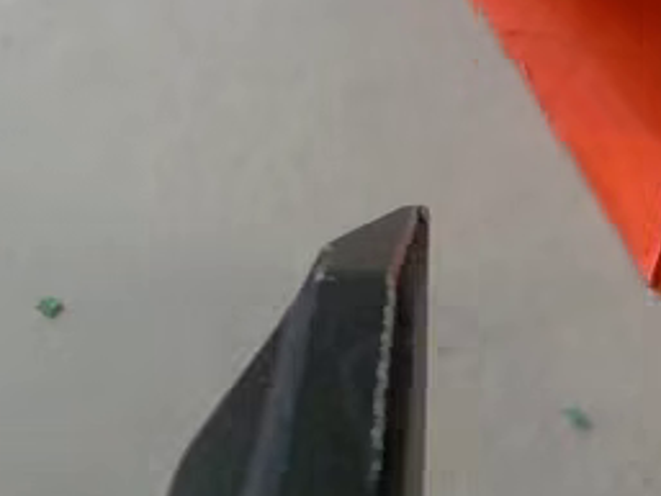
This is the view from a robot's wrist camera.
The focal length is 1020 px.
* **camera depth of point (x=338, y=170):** 0.15 meters
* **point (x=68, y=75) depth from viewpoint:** 0.17 meters
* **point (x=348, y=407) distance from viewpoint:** 0.07 meters
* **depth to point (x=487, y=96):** 0.15 meters
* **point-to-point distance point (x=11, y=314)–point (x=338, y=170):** 0.05 meters
